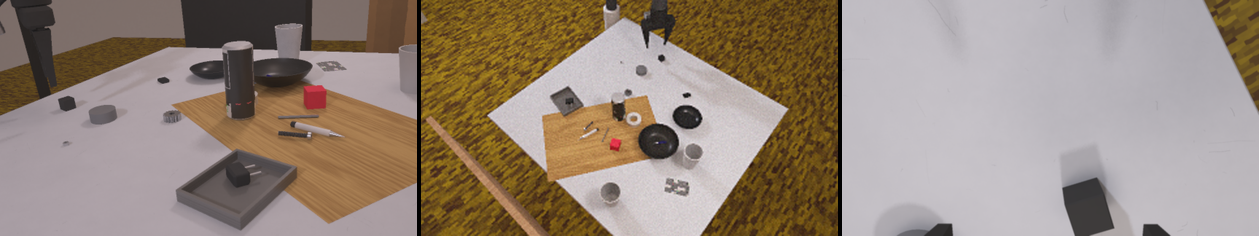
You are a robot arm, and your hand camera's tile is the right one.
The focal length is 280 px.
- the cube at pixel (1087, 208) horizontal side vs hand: right
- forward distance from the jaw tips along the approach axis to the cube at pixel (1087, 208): 4.9 centimetres
